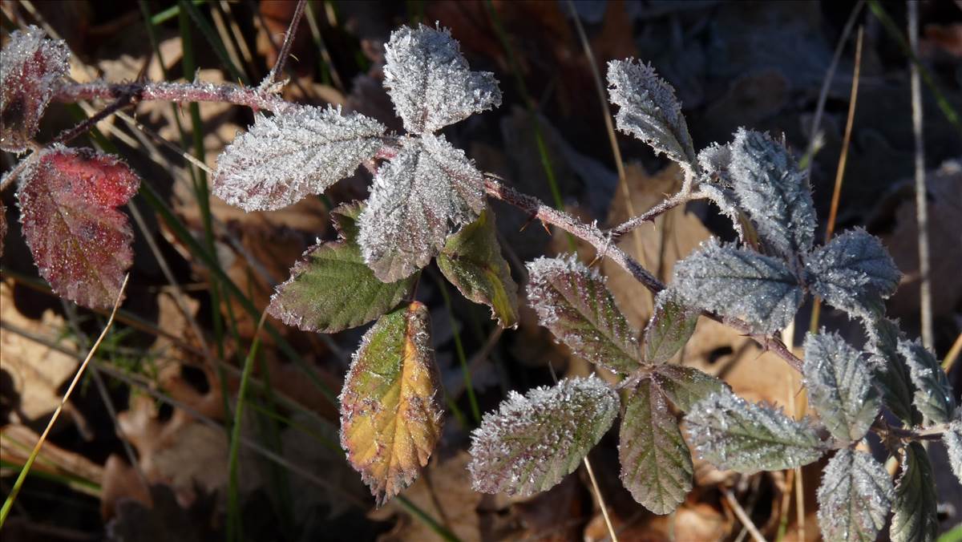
[INFO] width across the red leaf at x=78, y=222: 2 cm
[INFO] the red leaf at x=78, y=222 estimated length: 4 cm
